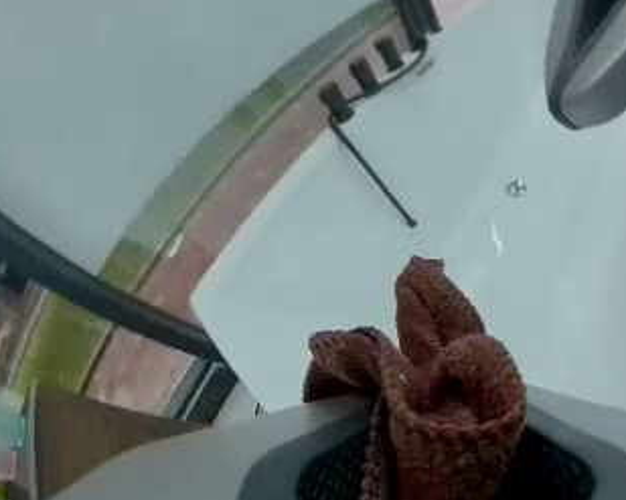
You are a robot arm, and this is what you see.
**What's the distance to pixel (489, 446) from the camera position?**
6.2 cm.

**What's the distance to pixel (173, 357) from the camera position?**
114.1 cm.

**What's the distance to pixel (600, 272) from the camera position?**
46.9 cm.

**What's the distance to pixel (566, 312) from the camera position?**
49.7 cm.

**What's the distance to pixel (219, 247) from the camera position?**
111.2 cm.

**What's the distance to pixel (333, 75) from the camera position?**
109.4 cm.

